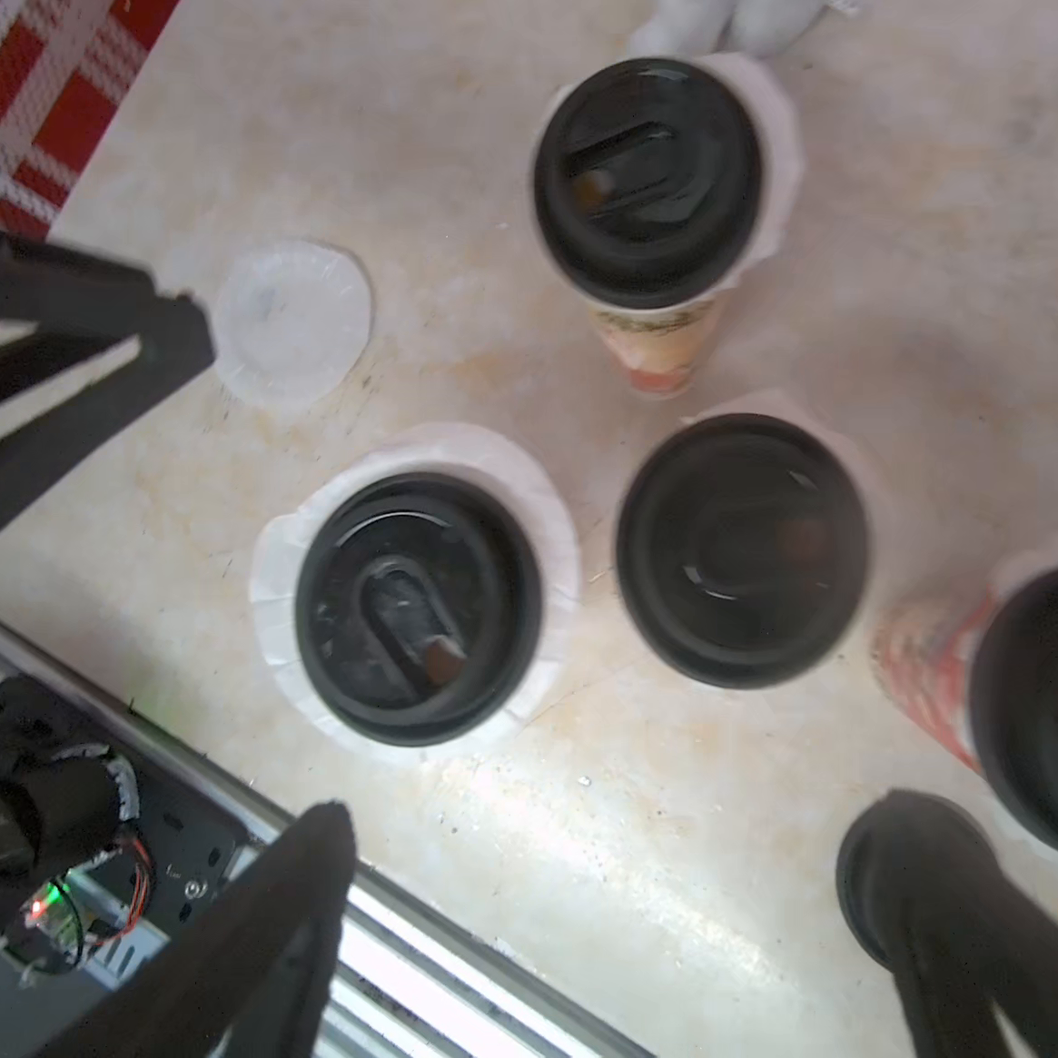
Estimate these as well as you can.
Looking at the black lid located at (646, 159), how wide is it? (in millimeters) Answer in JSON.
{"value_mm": 83}
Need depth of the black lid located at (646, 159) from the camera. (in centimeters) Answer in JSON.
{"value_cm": 22.1}
